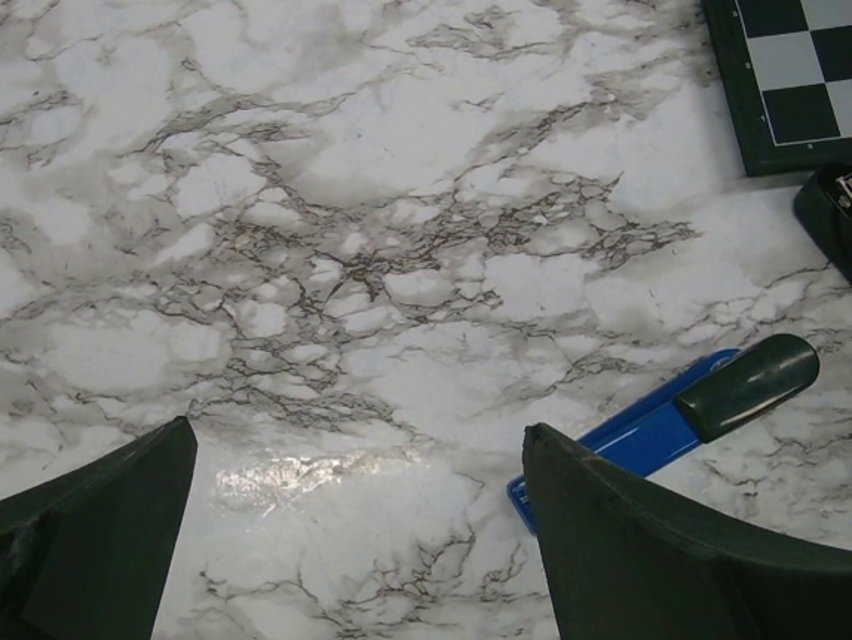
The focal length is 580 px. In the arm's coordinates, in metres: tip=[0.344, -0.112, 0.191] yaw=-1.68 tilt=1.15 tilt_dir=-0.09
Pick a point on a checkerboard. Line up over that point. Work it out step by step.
Checkerboard: at (784, 51)
Going straight down, the gripper lands at: (389, 485)
Offset right in the picture ≈ 0.233 m
Offset up in the picture ≈ 0.242 m
Picture right, in the arm's axes = (cos(yaw), sin(yaw)) = (cos(-1.68), sin(-1.68)) = (-0.109, -0.994)
Picture up, in the arm's axes = (-sin(yaw), cos(yaw)) = (0.994, -0.109)
Move = offset right × picture right + offset up × picture up = 0.233 × (-0.109, -0.994) + 0.242 × (0.994, -0.109) = (0.215, -0.258) m
Target = tip + move = (0.344, -0.112) + (0.215, -0.258) = (0.559, -0.370) m
Distance to move = √(0.215² + (-0.258)²) = 0.336 m
Lined up before the move (within 0.02 m)? 0.336 ≥ 0.02, so no
